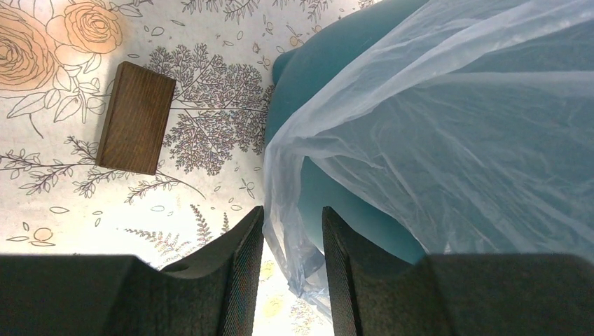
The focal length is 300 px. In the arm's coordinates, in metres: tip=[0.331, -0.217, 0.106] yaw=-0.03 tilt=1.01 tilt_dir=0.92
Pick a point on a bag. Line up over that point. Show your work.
Bag: at (455, 119)
Going straight down, the gripper lands at: (291, 208)
Error right in the picture ~ 0.027 m
Error up in the picture ~ 0.043 m
Picture right, in the arm's axes = (cos(yaw), sin(yaw)) = (cos(-0.03), sin(-0.03)) = (1.000, -0.030)
Picture up, in the arm's axes = (-sin(yaw), cos(yaw)) = (0.030, 1.000)
Move = error right * picture right + error up * picture up = 0.027 * (1.000, -0.030) + 0.043 * (0.030, 1.000) = (0.028, 0.042) m
Target = tip + move = (0.331, -0.217) + (0.028, 0.042) = (0.359, -0.175) m
Distance to move = sqrt(0.028**2 + 0.042**2) = 0.050 m
Lined up already (within 0.02 m)? 0.050 >= 0.02, so no
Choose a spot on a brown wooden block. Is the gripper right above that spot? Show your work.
Brown wooden block: at (137, 117)
Going straight down, the gripper lands at: (291, 208)
Error right in the picture ~ -0.048 m
Error up in the picture ~ 0.047 m
Picture right, in the arm's axes = (cos(yaw), sin(yaw)) = (cos(-0.03), sin(-0.03)) = (1.000, -0.030)
Picture up, in the arm's axes = (-sin(yaw), cos(yaw)) = (0.030, 1.000)
Move = error right * picture right + error up * picture up = -0.048 * (1.000, -0.030) + 0.047 * (0.030, 1.000) = (-0.047, 0.048) m
Target = tip + move = (0.331, -0.217) + (-0.047, 0.048) = (0.284, -0.169) m
Distance to move = sqrt((-0.047)**2 + 0.048**2) = 0.067 m
Lined up (within 0.02 m)? 0.067 >= 0.02, so no
